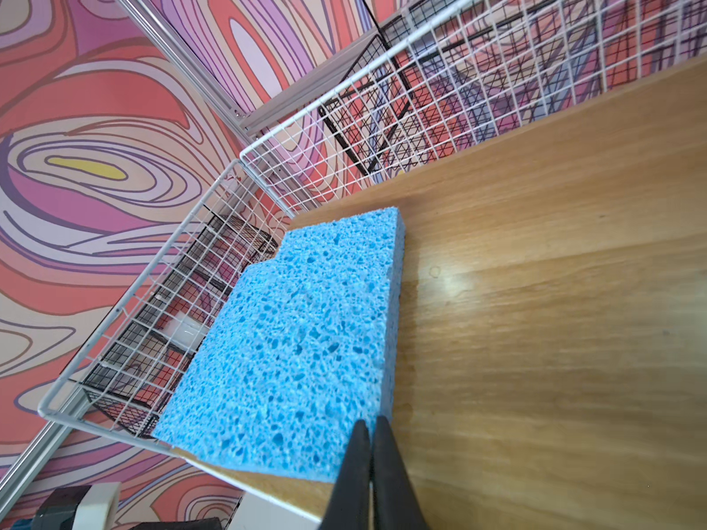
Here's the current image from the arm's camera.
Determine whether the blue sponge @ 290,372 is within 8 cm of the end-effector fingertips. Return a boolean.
true
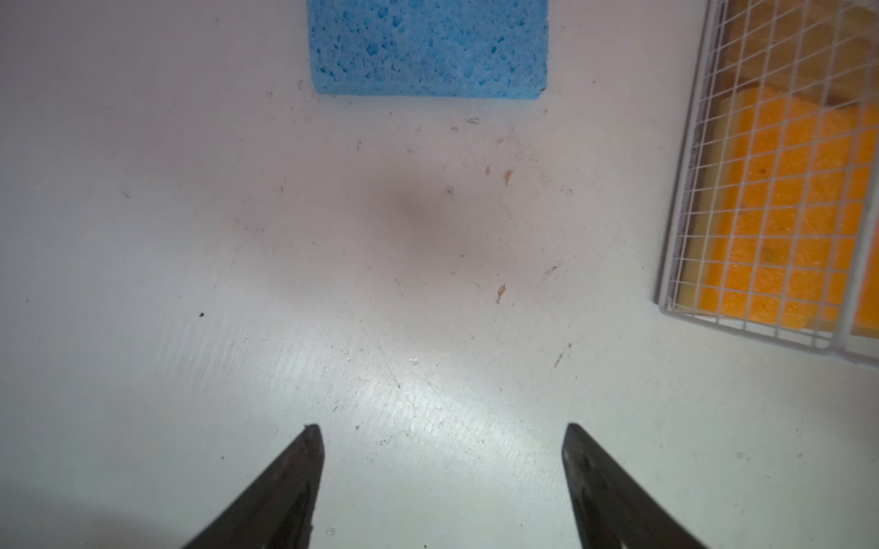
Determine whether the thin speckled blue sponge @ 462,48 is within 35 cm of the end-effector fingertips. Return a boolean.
true
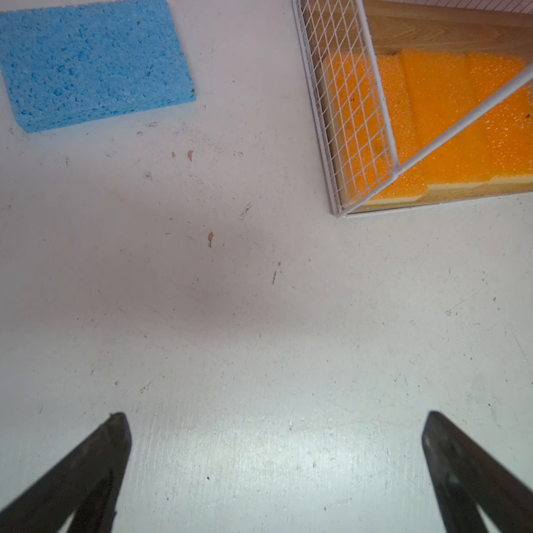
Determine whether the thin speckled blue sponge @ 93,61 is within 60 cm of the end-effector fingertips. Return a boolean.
true
